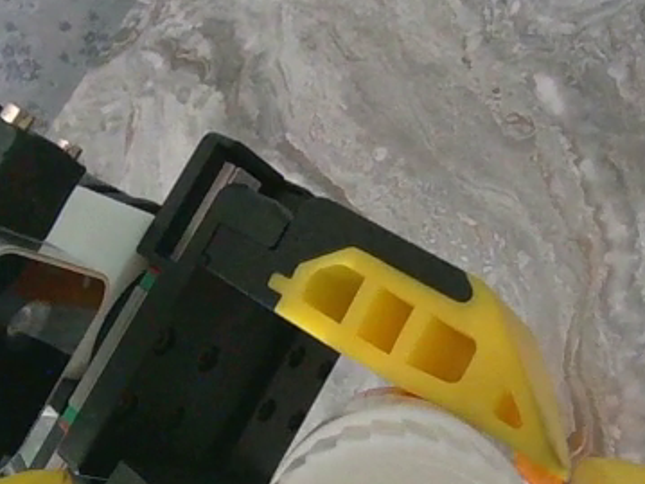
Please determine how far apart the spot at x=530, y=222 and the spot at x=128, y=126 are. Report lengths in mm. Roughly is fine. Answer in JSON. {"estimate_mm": 384}
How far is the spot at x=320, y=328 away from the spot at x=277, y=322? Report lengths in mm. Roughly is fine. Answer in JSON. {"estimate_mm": 40}
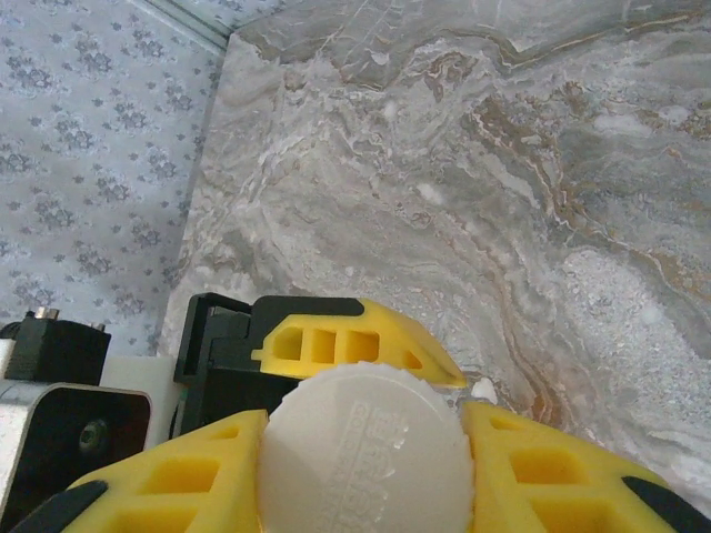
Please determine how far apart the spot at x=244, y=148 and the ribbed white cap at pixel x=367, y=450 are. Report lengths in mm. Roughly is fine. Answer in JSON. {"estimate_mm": 596}
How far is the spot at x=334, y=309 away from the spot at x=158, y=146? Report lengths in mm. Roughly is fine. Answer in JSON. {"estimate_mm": 676}
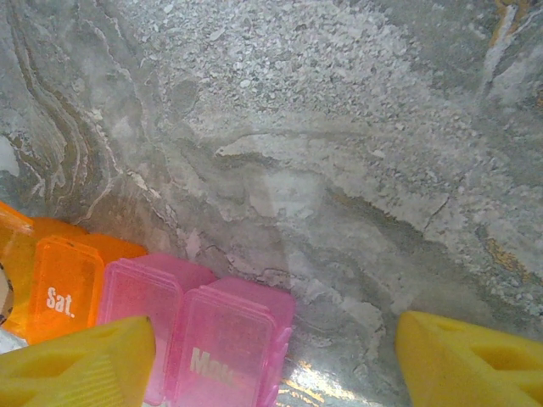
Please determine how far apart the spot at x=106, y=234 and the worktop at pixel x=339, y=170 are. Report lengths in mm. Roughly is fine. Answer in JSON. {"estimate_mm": 93}
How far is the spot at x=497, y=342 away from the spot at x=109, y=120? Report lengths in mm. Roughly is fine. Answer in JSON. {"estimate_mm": 140}
